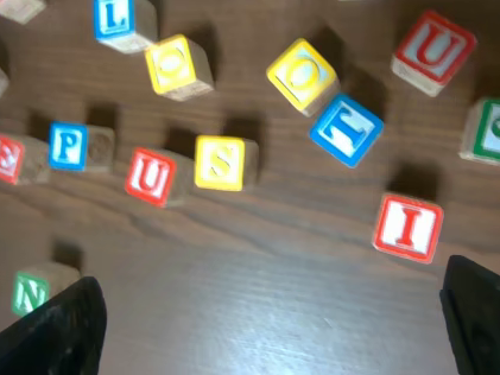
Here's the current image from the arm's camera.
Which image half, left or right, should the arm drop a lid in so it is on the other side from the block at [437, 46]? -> Left.
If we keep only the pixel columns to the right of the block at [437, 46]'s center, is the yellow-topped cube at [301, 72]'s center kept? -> No.
